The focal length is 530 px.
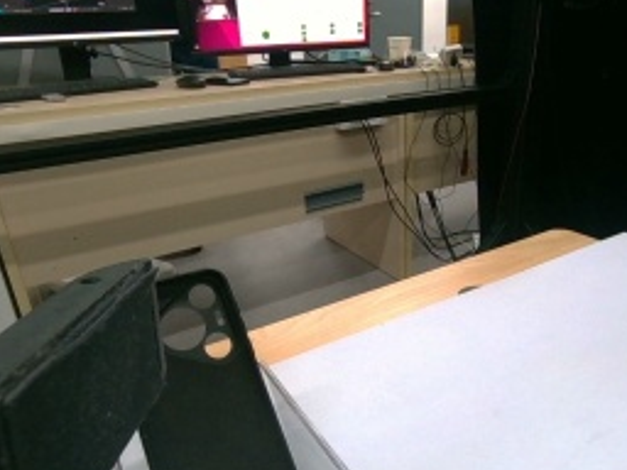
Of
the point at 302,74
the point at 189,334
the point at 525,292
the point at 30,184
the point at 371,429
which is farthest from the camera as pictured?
the point at 302,74

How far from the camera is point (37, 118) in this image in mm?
1231

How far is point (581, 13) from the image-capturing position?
55.38 inches

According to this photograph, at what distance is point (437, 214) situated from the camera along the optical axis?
1.99m

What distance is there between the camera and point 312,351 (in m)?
0.48

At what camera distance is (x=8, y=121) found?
121.1 cm

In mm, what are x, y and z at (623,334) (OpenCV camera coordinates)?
(288, 92, 467)

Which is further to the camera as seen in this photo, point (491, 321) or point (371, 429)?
point (491, 321)

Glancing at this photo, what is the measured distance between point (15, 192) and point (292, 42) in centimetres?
98.7

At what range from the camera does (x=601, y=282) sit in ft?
1.84

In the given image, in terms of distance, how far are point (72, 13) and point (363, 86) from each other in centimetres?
84.9

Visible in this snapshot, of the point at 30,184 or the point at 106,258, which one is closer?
the point at 30,184

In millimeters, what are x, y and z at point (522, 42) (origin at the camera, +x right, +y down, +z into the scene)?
(576, -528, 1419)

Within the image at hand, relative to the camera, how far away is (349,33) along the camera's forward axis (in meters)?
1.86

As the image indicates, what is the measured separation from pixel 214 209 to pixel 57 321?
1.49m

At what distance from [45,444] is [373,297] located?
559 millimetres

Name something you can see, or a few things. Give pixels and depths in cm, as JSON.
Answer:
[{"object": "phone case", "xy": [211, 424], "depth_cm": 32.6}]

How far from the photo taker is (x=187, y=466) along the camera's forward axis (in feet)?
1.02
